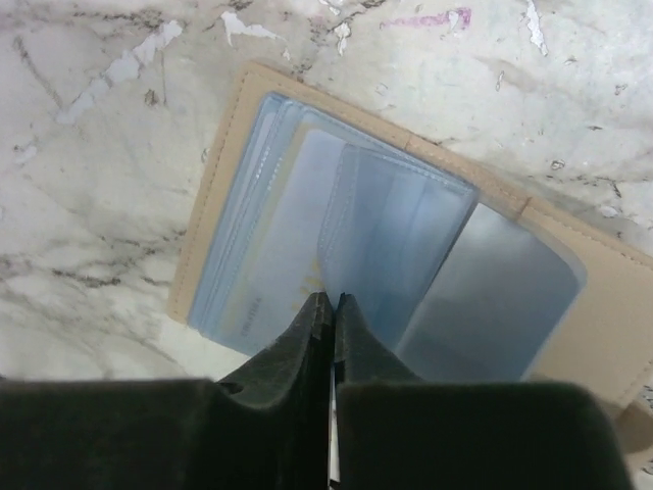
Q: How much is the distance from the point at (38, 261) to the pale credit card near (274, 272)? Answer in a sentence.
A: From the point at (38, 261) to the pale credit card near (274, 272) it is 10.5 cm.
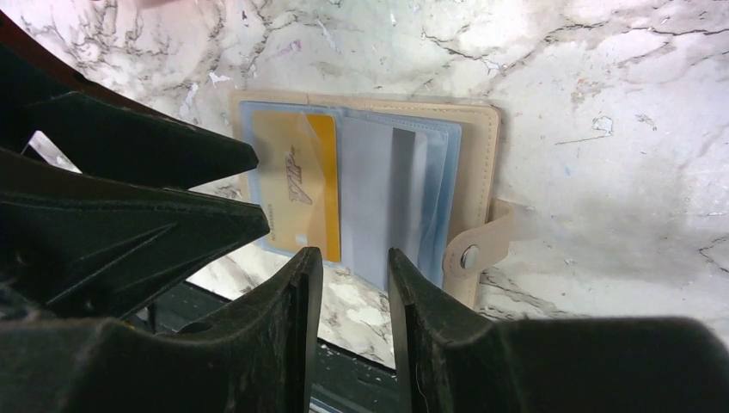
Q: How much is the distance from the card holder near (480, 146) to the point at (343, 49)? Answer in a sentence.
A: From the card holder near (480, 146) to the point at (343, 49) it is 8.3 cm.
